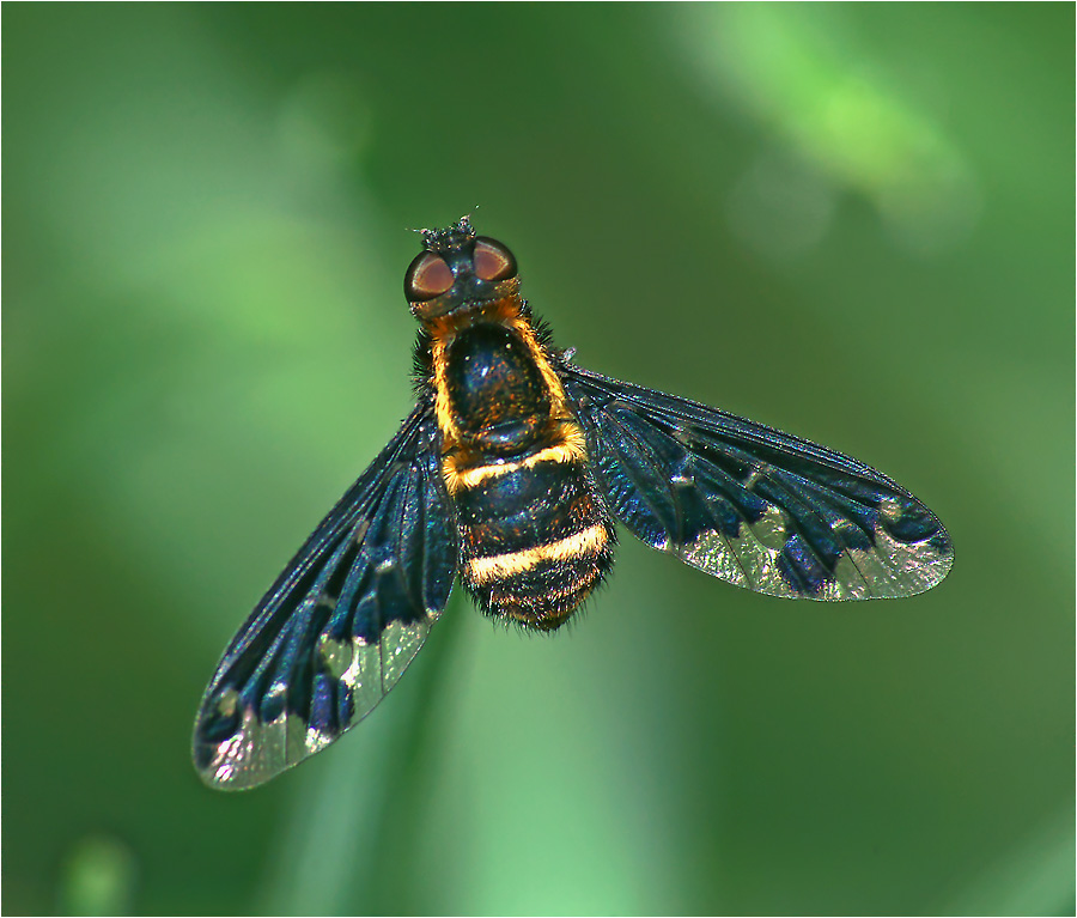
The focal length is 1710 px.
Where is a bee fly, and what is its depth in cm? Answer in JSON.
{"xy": [535, 516], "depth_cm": 4.9}
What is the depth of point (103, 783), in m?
0.058
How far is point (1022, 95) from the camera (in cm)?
5.8
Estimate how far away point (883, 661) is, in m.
0.060
